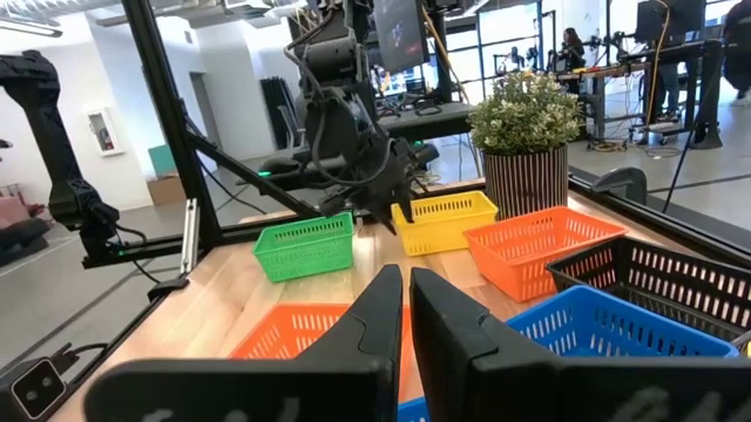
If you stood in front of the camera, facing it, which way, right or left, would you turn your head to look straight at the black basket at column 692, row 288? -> left
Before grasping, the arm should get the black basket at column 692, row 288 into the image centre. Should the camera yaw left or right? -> right
